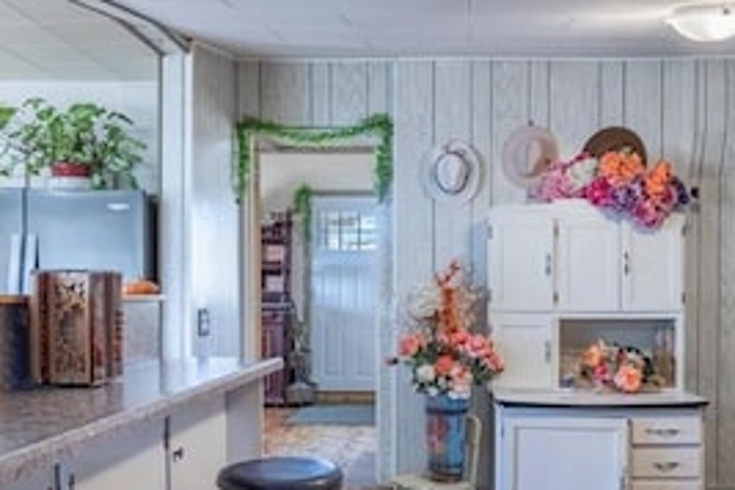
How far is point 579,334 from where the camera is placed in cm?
466

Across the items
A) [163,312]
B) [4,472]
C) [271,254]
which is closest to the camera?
[4,472]

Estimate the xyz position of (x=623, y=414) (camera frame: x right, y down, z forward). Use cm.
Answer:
(118, 78, 406)

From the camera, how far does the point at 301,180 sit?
30.5ft

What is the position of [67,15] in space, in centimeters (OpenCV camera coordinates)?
(-120, -92, 391)

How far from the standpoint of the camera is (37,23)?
13.2 feet

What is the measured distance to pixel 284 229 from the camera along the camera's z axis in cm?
930

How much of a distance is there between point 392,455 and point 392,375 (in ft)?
1.39

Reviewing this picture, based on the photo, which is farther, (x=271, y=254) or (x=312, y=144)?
(x=271, y=254)

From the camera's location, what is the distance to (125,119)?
5.04 meters

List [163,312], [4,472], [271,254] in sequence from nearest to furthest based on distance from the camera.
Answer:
[4,472]
[163,312]
[271,254]

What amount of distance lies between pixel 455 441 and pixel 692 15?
225 centimetres

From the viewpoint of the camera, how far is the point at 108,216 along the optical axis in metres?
4.44

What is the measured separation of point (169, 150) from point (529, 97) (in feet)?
5.94

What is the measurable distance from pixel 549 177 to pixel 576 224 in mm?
293

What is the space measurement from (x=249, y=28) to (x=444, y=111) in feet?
3.66

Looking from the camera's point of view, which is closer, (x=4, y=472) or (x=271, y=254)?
(x=4, y=472)

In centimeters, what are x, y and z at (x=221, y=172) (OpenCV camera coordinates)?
(-71, -36, 469)

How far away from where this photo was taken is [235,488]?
2539mm

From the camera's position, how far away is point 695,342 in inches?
182

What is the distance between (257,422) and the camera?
3601 mm

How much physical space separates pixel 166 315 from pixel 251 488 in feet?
6.61

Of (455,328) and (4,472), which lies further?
(455,328)
